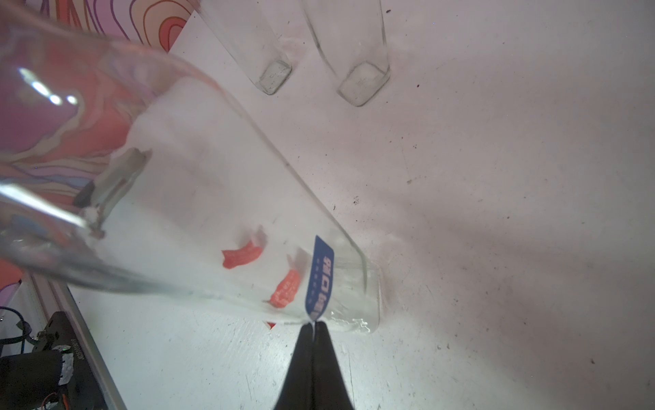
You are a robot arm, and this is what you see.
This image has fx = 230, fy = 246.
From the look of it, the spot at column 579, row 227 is 0.163 metres from the camera.
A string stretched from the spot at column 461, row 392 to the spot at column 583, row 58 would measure 0.271 metres.
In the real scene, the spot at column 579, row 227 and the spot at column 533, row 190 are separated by 0.035 metres, point to point.
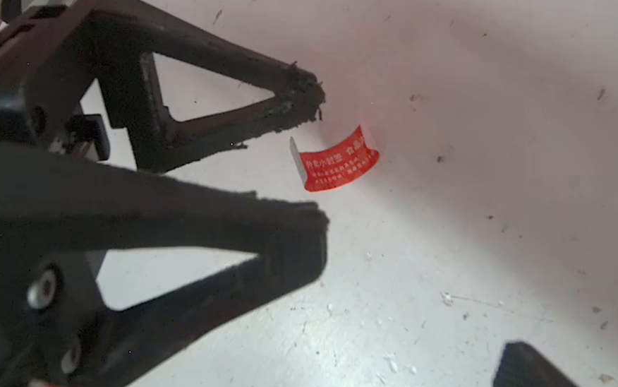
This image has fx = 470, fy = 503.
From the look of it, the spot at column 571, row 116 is 0.199 metres from the camera.
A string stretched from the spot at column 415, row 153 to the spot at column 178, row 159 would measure 0.114 metres.
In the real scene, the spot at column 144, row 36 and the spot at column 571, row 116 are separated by 0.170 metres, point to point.
